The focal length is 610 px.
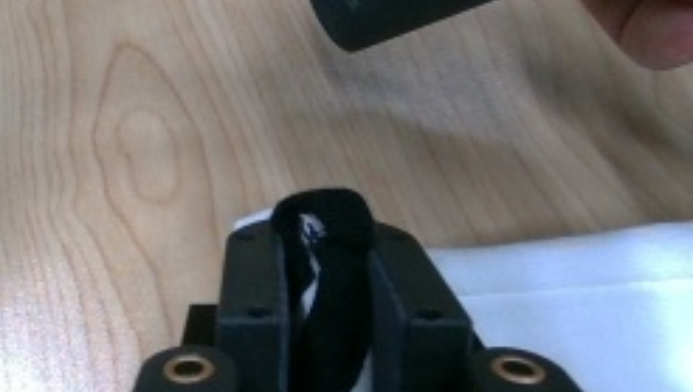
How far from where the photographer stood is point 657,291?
0.11m

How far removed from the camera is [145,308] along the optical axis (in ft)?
0.36

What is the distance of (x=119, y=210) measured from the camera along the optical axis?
0.390ft

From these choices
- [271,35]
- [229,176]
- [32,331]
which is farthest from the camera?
[271,35]

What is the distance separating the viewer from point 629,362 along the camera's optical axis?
0.339ft

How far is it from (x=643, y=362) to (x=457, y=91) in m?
0.07

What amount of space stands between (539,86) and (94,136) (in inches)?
4.17

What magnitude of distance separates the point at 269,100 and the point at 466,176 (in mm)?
47

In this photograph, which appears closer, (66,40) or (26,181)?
(26,181)

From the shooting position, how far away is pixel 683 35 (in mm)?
102

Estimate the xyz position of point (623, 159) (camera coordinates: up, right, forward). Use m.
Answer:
(0.008, 0.062, 0.150)

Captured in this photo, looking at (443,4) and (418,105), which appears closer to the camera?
(443,4)

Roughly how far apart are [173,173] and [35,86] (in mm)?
40

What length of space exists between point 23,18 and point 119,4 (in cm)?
2.3

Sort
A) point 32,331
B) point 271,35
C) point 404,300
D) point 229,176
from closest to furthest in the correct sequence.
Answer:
1. point 404,300
2. point 32,331
3. point 229,176
4. point 271,35

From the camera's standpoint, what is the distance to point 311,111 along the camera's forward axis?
14.1 cm

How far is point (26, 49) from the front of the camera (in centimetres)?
13.6

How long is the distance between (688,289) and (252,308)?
8.9cm

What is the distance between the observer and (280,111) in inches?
5.50

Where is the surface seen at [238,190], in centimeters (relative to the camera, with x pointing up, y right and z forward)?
(0.1, -2.3, 12.6)

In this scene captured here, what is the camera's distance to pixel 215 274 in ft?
0.37

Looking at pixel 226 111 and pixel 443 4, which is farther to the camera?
pixel 226 111

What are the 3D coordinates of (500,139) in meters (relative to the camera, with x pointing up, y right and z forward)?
(0.013, 0.034, 0.147)
